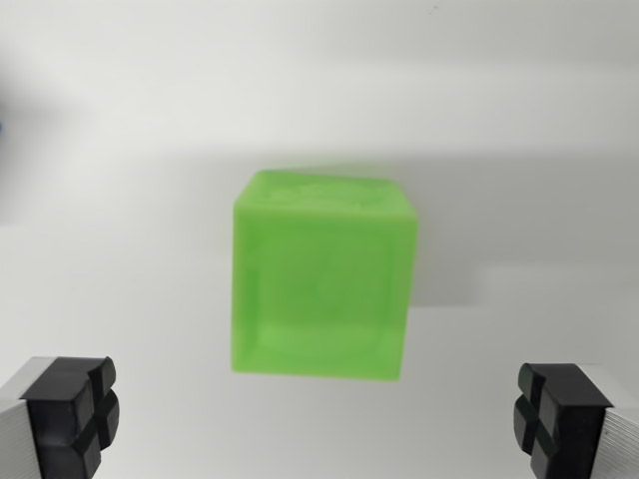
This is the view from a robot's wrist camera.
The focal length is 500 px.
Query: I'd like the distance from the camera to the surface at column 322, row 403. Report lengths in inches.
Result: 8.7
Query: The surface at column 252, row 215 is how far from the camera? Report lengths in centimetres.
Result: 14.5
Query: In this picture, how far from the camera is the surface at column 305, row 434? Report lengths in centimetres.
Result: 22.6
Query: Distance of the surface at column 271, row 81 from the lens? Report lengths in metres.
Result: 0.183
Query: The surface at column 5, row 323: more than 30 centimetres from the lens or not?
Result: No
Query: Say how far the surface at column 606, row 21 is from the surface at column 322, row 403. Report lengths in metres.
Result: 0.183
